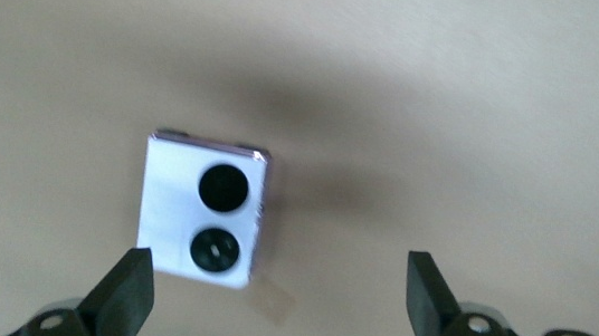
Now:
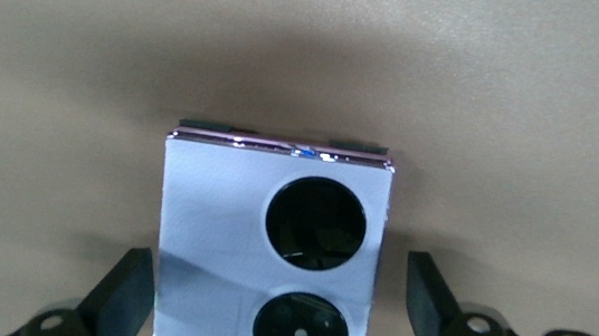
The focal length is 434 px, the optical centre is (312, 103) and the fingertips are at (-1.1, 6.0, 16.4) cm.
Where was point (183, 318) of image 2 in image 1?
[153, 241]
